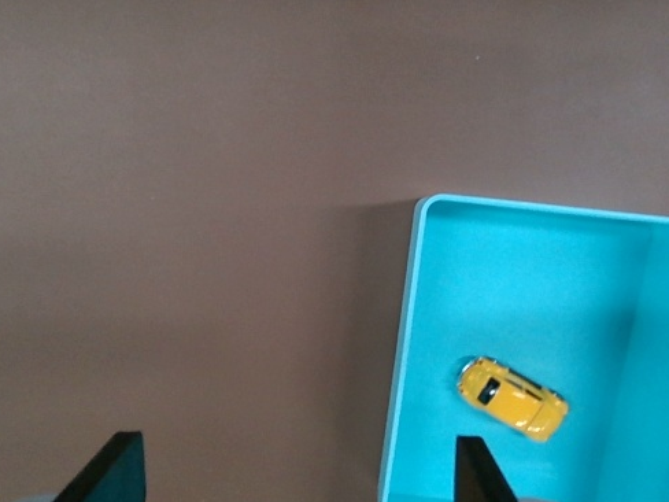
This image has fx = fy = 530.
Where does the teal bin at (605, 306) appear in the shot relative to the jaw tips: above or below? above
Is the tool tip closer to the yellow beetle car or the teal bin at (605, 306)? yellow beetle car
